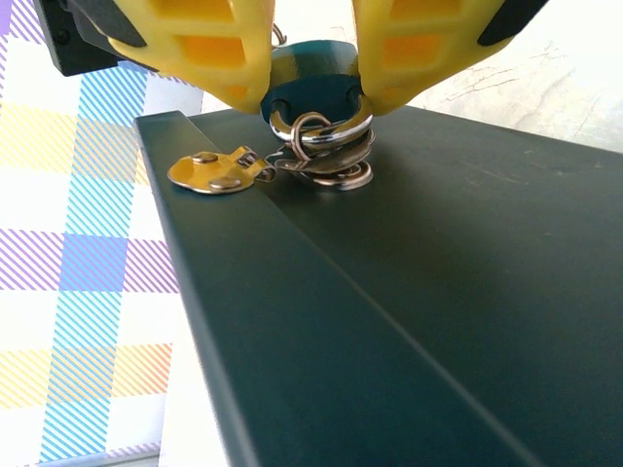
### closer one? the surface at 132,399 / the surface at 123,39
the surface at 123,39

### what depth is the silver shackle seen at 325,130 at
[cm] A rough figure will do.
7 cm

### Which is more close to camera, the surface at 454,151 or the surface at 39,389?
the surface at 454,151

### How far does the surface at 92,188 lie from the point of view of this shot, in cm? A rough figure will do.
58 cm

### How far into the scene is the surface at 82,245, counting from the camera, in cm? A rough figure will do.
58 cm

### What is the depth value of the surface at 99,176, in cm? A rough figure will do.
59 cm

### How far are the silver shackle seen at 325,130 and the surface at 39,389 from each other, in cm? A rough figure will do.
70 cm

